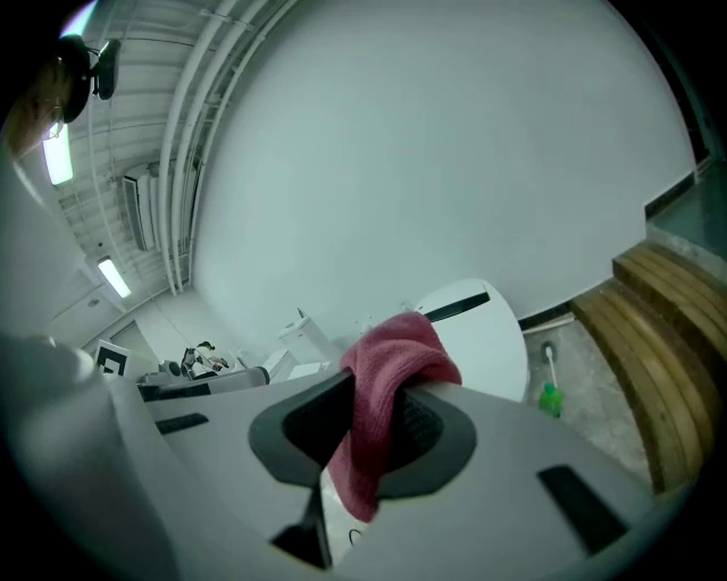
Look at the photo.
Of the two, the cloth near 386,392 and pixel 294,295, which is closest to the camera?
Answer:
the cloth near 386,392
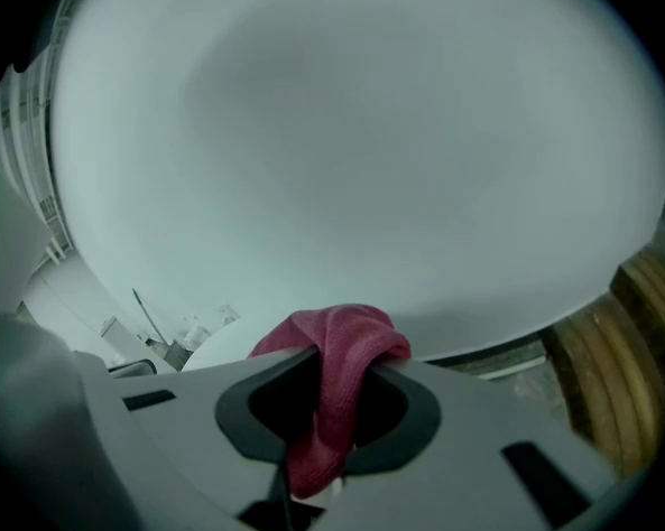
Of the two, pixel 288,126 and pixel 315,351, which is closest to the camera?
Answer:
pixel 315,351
